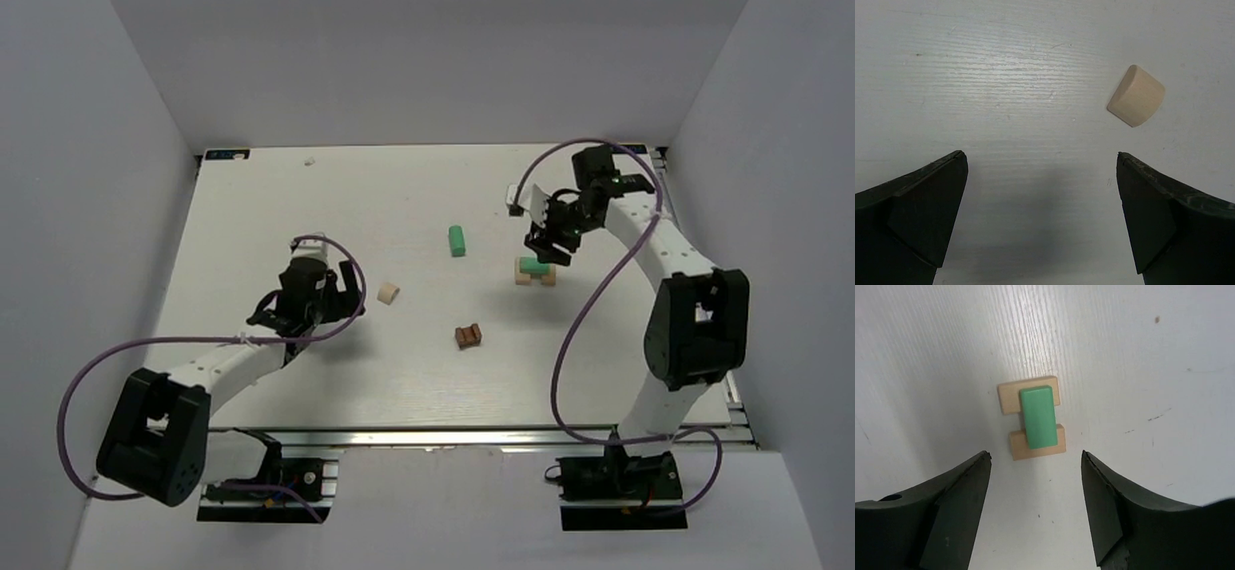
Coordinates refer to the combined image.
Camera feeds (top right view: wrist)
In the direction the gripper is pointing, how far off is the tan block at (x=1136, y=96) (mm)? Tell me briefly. The gripper's remaining advance to be level with the tan block at (x=1136, y=96) is 66 mm.
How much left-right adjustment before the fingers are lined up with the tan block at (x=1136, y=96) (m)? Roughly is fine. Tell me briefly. Taken left-right from the claw, the tan block at (x=1136, y=96) is located 0.07 m right.
